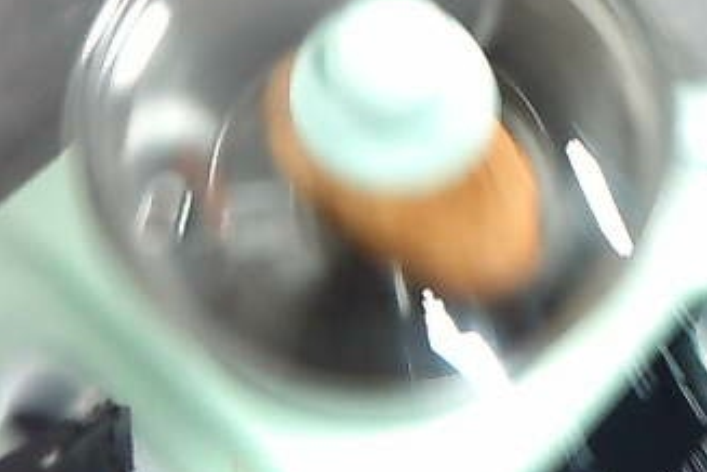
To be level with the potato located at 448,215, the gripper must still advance 13.6 cm.
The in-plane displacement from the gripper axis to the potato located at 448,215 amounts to 1.4 cm left and 2.6 cm down.
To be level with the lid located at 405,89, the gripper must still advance 11.0 cm.
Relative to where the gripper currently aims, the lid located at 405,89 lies 2.2 cm left and 1.5 cm up.
